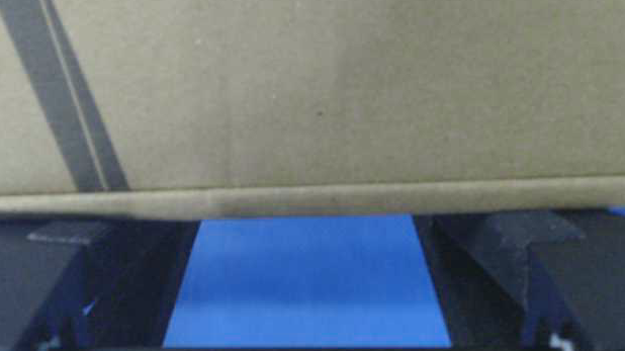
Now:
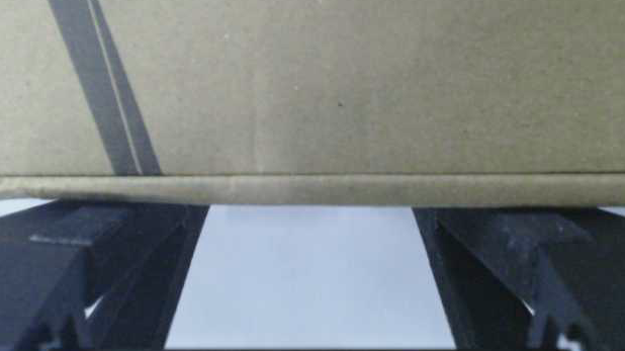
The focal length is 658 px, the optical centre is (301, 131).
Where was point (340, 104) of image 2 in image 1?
moved
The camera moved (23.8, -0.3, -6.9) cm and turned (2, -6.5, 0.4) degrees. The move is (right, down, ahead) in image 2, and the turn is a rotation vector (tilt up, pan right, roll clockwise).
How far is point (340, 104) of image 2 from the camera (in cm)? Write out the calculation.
Match in image 1: it moved, so can't triangulate
Depth by eye ≈ 9.7 cm
